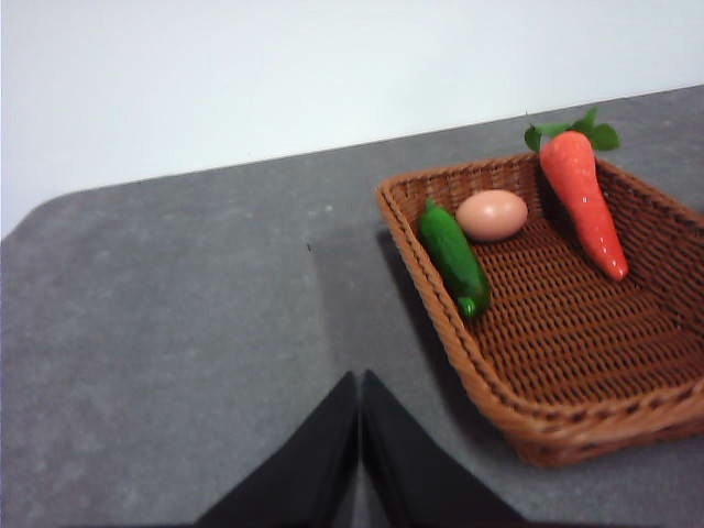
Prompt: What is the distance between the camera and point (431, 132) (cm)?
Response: 75.5 cm

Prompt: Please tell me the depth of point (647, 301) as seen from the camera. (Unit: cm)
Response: 34.2 cm

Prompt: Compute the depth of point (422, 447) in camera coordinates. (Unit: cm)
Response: 8.4 cm

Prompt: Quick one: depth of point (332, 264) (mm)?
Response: 459 mm

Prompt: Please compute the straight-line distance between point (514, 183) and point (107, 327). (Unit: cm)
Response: 37.4 cm

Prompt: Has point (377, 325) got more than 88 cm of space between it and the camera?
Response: no

